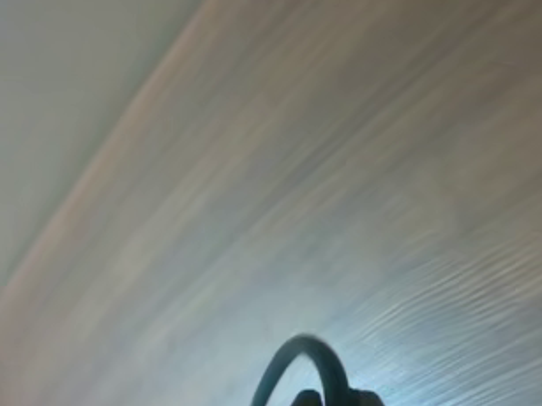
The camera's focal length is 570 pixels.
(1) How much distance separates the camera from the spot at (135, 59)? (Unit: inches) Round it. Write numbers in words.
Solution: twenty-three inches
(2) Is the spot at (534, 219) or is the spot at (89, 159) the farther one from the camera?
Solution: the spot at (89, 159)
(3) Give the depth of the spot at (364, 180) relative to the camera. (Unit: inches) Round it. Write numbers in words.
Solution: fourteen inches
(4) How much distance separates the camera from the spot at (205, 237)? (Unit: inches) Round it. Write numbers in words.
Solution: nineteen inches
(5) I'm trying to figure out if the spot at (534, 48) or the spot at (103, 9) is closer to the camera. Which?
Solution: the spot at (534, 48)
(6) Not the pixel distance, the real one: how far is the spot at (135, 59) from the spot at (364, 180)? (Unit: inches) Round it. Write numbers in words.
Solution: thirteen inches
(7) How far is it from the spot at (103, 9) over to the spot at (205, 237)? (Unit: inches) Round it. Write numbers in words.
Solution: nine inches
